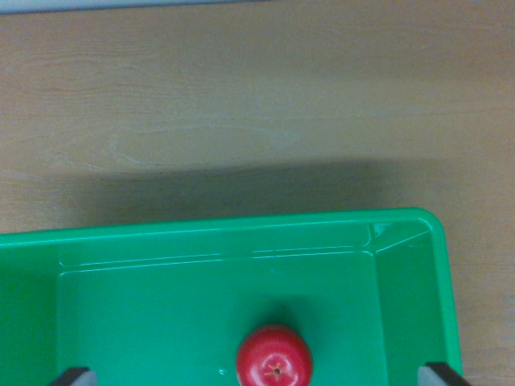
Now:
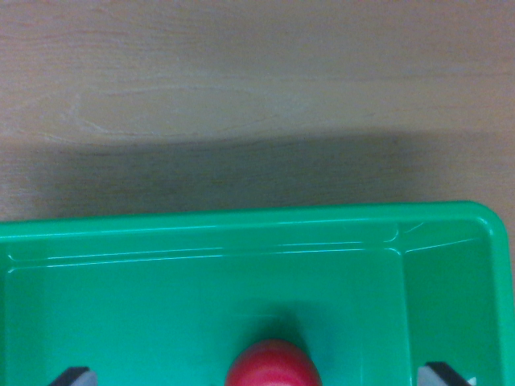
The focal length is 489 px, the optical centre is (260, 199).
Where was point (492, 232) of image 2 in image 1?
[431, 229]
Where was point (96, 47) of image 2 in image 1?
[129, 97]
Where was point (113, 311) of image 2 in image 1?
[144, 306]
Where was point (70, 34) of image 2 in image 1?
[108, 86]
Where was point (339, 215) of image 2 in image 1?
[321, 219]
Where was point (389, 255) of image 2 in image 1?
[364, 257]
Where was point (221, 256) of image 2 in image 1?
[230, 259]
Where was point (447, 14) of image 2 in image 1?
[404, 68]
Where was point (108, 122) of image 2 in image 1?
[139, 155]
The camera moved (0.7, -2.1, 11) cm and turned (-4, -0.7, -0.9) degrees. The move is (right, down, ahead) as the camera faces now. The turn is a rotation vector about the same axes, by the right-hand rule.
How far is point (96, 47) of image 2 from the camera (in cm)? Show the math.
Same point in image 1: (129, 97)
Lens distortion: small
With the camera's turn undone = (129, 97) rotated by (4, 0.7, 0.9) degrees = (135, 59)
Disparity in x = 135 - 96 = 39 px
Pixels from centre = 135 - 260 = -125 px
Depth = (focal length * move right - pixels from centre * move ahead) / disparity = (489 * 0.7 - (-125) * 11) / 39 = (342.3 - (-1375)) / 39 = 1717.3 / 39 = 44.0 cm
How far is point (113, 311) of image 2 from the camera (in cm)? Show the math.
Same point in image 1: (144, 306)
Lens distortion: small
With the camera's turn undone = (144, 306) rotated by (4, 0.7, 0.9) degrees = (150, 269)
Disparity in y = 269 - 311 = -42 px
Pixels from centre = 269 - 199 = 70 px
Depth = (focal length * move down - pixels from centre * move ahead) / disparity = (489 * (-2.1) - 70 * 11) / (-42) = (-1026.9 - 770) / (-42) = -1796.9 / (-42) = 42.8 cm
